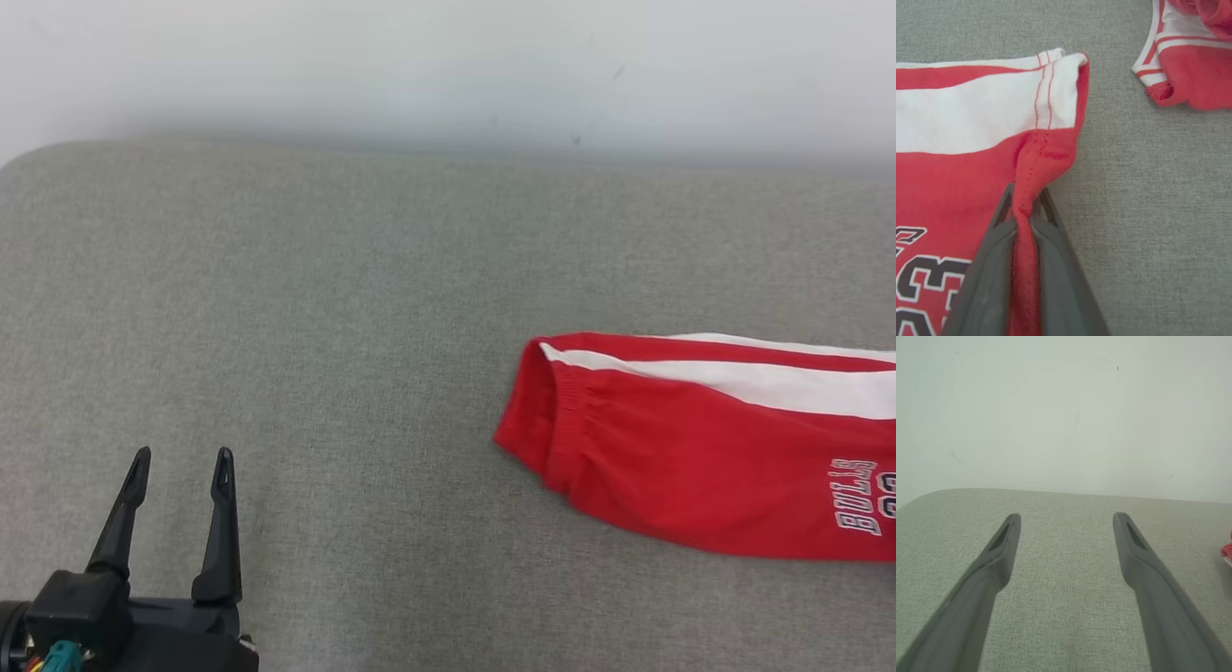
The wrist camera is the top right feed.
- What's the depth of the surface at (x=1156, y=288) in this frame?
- 11.7 centimetres.
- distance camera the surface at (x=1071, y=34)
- About 17.2 centimetres.
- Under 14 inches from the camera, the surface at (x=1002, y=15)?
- yes
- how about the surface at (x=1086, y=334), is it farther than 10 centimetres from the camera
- no
